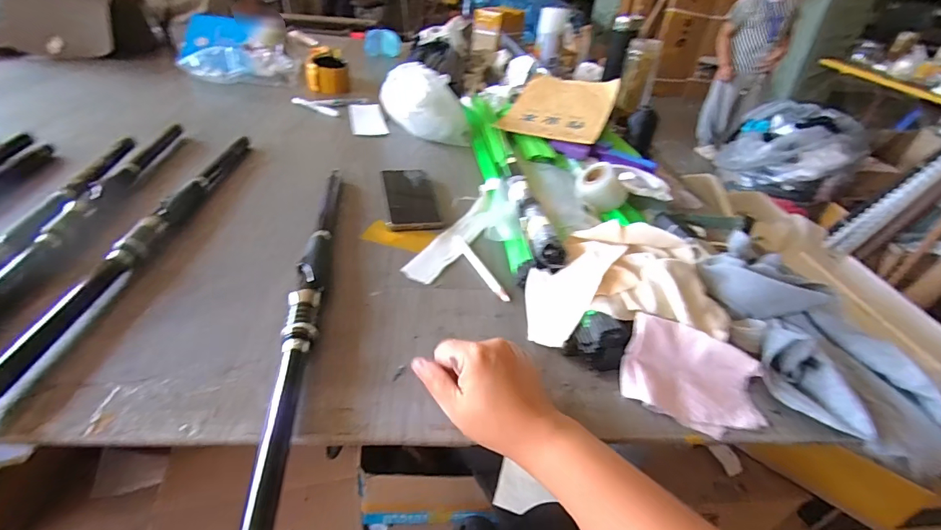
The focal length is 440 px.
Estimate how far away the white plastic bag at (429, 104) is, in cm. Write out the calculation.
Edge pixels: (380, 87), (468, 128)
True size across the view ≈ 18.5 cm
Size in the image = sqrt((468 - 380)^2 + (128 - 87)^2) = 97 px
Distance from the camera = focal length * true size / size in the image = 440 * 18.5 / 97 = 83.9 cm
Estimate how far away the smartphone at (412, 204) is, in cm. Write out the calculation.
Edge pixels: (380, 172), (443, 226)
True size across the view ≈ 12.0 cm
Size in the image = sqrt((443 - 380)^2 + (226 - 172)^2) = 83 px
Distance from the camera = focal length * true size / size in the image = 440 * 12.0 / 83 = 63.6 cm
